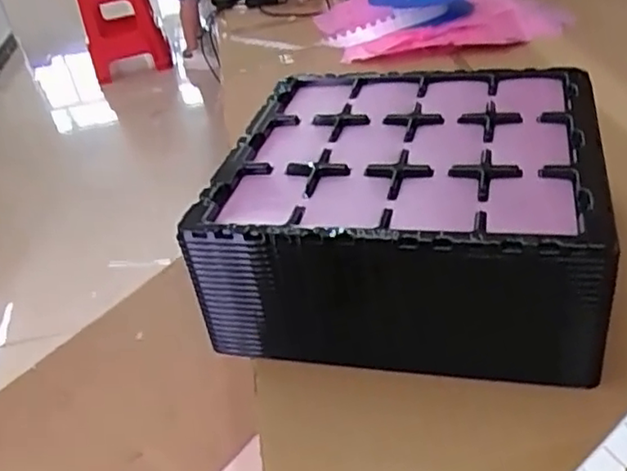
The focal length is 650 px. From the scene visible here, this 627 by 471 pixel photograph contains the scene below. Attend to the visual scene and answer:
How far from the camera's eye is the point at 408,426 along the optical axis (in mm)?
643

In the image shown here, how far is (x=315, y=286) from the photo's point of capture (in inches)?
23.64

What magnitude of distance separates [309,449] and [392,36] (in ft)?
2.608

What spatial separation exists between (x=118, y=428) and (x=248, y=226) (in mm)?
1280

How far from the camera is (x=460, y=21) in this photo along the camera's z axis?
1188mm

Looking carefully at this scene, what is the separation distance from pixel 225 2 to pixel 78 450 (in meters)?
1.148

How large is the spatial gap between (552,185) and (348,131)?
239 mm

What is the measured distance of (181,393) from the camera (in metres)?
1.733

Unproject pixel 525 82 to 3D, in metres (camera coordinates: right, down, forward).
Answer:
(0.244, -0.176, 0.736)

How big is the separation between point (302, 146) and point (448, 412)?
1.001 feet

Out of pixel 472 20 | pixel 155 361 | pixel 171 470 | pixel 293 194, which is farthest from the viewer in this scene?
pixel 155 361

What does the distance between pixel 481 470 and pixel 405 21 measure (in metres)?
0.855

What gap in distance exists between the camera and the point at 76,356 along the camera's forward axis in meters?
1.776

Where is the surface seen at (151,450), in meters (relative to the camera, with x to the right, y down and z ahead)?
(-0.400, 0.531, 1.646)

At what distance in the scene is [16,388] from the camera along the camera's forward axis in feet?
5.642

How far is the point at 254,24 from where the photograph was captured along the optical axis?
1.475 meters

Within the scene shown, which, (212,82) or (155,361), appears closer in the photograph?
(155,361)

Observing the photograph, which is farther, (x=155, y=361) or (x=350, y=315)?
(x=155, y=361)

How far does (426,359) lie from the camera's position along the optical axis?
0.617m

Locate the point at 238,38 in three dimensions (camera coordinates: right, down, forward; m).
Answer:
(-0.158, -0.415, 1.359)

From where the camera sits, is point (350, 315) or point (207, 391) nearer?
point (350, 315)

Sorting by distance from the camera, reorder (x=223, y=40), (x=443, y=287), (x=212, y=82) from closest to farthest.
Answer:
(x=443, y=287) → (x=223, y=40) → (x=212, y=82)

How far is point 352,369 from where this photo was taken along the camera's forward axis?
2.120ft
